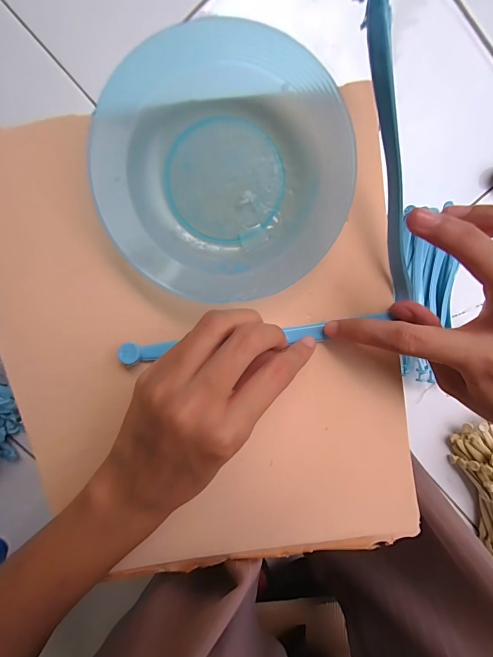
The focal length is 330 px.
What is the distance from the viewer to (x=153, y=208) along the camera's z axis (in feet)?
0.60

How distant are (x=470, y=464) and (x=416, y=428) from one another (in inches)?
2.96

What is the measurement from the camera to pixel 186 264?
184 millimetres

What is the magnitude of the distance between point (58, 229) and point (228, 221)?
0.10 meters

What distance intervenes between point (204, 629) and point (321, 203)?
23.4 centimetres

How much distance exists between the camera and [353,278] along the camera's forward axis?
200mm

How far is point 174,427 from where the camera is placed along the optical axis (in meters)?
0.15

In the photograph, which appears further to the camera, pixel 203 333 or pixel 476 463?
pixel 476 463

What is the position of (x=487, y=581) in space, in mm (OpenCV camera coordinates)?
(150, 157, 207)

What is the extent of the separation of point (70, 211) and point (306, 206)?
138 millimetres

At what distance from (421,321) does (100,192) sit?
18.8 centimetres

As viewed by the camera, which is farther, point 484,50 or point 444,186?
point 444,186

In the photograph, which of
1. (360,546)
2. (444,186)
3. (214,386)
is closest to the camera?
(214,386)

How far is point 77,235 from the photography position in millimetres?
199

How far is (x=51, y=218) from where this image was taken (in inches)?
7.67

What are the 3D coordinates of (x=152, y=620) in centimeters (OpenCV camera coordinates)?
(-5.3, 16.6, 19.0)

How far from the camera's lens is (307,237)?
18.4cm

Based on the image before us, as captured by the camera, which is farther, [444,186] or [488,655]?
[444,186]

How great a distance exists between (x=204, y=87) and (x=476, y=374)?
7.84 inches

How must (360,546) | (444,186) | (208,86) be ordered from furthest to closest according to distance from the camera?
(444,186)
(360,546)
(208,86)

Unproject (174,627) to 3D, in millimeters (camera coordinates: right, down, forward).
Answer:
(-39, 163, 182)

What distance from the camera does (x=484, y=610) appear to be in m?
0.20

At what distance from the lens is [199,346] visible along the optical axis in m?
0.16
